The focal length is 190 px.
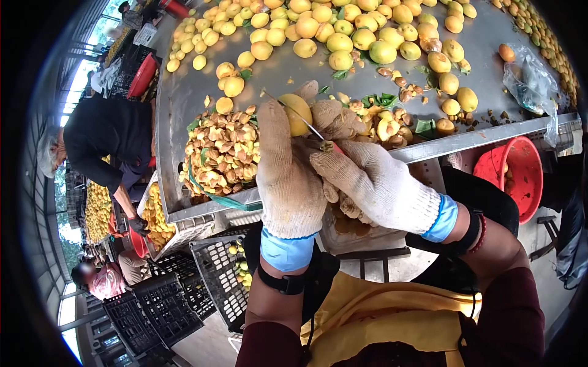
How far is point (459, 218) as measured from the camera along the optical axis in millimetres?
152

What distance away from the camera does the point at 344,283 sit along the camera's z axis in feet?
1.203

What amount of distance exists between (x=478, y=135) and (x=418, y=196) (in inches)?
8.35

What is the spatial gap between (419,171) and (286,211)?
1.664 ft

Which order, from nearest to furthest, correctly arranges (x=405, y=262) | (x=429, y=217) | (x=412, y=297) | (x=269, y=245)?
(x=429, y=217), (x=269, y=245), (x=412, y=297), (x=405, y=262)

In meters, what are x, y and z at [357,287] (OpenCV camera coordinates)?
(0.104, 0.224, 0.372)

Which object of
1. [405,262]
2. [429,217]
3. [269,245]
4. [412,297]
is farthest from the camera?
[405,262]

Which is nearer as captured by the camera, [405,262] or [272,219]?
[272,219]

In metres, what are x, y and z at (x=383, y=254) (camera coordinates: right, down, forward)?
(0.289, 0.265, 0.677)

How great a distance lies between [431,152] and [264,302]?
0.335m

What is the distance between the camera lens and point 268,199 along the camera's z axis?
0.573 feet

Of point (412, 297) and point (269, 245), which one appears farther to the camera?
point (412, 297)

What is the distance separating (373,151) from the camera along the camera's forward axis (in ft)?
0.561

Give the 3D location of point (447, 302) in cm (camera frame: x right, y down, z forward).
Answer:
(25.7, 21.7, 23.4)

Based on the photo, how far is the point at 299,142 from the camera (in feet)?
0.643

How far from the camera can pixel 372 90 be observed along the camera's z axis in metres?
0.318

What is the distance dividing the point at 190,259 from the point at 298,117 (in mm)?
1369

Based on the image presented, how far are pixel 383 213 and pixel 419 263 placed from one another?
28.84 inches

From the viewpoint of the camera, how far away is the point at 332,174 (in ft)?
0.545

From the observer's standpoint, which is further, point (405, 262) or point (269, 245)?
point (405, 262)

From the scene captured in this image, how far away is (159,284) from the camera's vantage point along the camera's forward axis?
2.022 feet

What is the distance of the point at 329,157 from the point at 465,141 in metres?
0.250

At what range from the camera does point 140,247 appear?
0.962 metres
